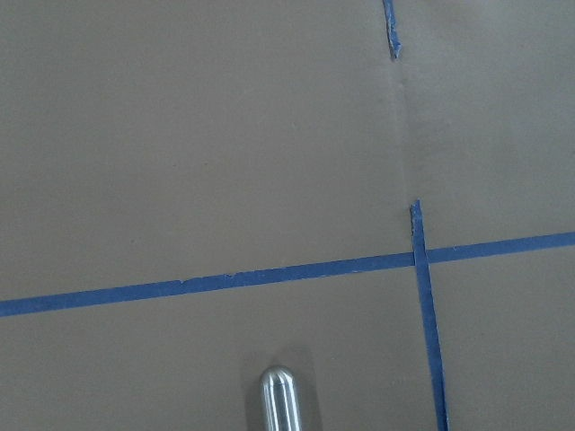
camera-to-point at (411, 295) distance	30 cm
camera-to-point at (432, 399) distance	29 cm
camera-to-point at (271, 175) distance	29 cm
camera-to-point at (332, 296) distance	29 cm
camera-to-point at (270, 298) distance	29 cm
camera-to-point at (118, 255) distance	28 cm
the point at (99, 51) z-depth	29 cm
